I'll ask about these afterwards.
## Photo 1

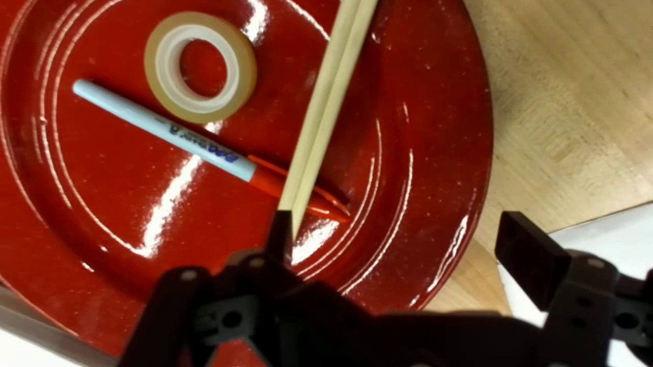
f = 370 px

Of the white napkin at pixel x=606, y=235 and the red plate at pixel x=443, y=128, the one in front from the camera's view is the red plate.
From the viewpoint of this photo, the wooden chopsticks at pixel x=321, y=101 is 155 millimetres away.
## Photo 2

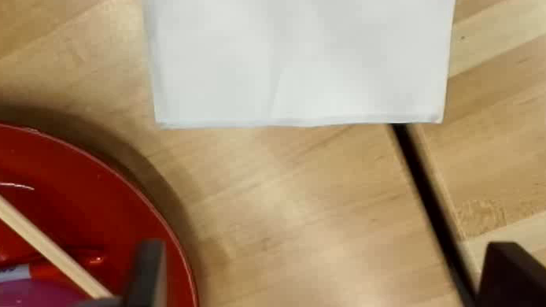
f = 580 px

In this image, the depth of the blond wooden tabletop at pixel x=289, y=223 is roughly 368 millimetres.
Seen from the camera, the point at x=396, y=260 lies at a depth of 379 millimetres.
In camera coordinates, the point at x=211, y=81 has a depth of 334 millimetres.
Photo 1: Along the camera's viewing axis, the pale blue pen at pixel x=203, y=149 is 173 millimetres out.
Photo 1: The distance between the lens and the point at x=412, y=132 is 164 millimetres.
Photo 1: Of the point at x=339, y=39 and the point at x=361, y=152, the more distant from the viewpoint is the point at x=361, y=152.
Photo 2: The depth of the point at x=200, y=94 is 337 millimetres.
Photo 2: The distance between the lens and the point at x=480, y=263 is 382 millimetres.
